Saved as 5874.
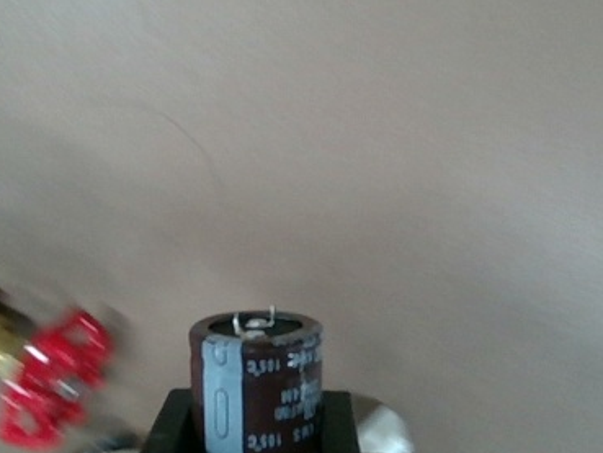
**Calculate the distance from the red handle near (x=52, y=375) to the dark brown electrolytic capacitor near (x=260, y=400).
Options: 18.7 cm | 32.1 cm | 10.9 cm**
10.9 cm

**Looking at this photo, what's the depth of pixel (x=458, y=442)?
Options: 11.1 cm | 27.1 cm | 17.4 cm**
27.1 cm

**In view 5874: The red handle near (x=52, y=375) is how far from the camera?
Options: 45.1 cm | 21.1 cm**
21.1 cm

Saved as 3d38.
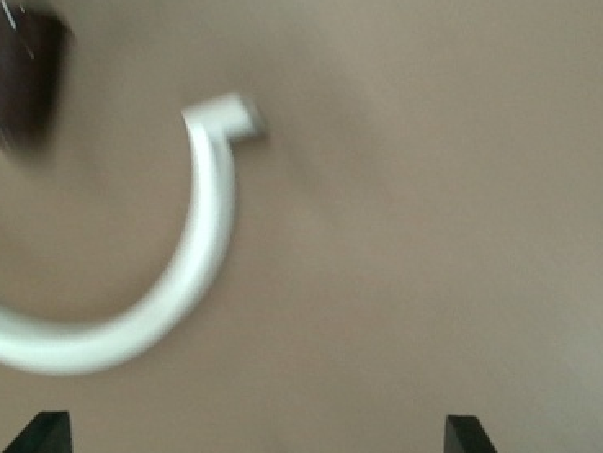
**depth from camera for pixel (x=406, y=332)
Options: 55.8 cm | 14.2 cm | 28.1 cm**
28.1 cm

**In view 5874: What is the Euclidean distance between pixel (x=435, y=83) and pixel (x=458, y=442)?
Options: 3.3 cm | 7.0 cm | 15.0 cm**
15.0 cm

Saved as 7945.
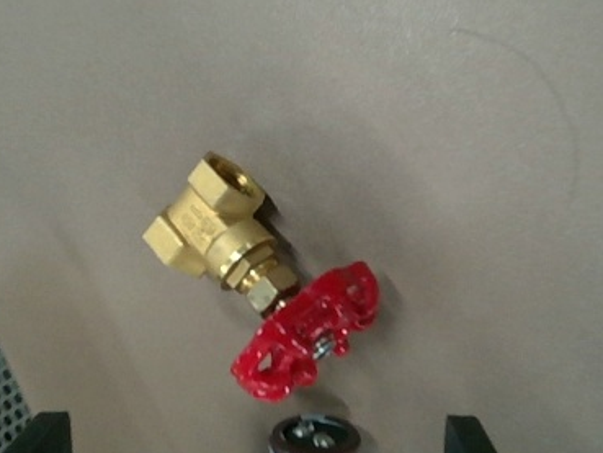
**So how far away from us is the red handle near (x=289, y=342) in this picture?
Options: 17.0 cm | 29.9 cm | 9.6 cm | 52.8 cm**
17.0 cm

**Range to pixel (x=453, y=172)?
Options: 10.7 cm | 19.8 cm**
19.8 cm

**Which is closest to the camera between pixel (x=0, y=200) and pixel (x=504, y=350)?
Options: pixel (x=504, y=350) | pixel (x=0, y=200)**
pixel (x=504, y=350)

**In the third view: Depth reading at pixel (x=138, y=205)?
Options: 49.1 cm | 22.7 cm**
22.7 cm

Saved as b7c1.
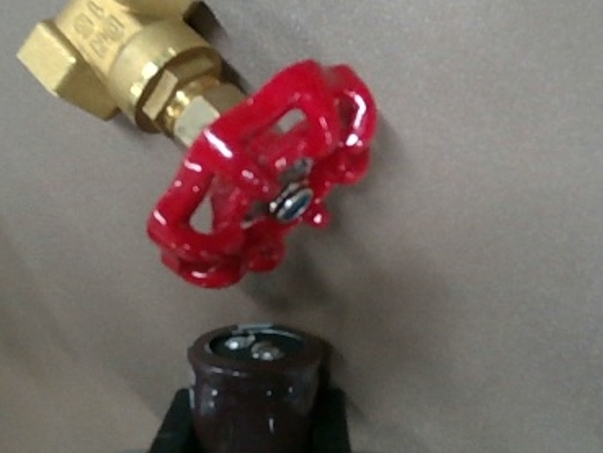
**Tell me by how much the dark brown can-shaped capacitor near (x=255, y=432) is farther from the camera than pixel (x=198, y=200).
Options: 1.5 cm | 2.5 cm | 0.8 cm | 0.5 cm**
2.5 cm

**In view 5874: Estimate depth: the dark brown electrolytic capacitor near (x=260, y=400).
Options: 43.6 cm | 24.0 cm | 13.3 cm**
13.3 cm

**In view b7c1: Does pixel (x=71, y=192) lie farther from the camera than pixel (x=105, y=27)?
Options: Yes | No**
Yes

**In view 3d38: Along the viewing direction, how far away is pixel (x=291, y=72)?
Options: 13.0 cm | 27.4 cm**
27.4 cm

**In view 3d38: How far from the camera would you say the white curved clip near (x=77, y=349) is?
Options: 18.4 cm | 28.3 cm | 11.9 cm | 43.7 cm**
28.3 cm

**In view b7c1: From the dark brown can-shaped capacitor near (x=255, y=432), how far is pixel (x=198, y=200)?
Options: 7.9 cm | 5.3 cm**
5.3 cm

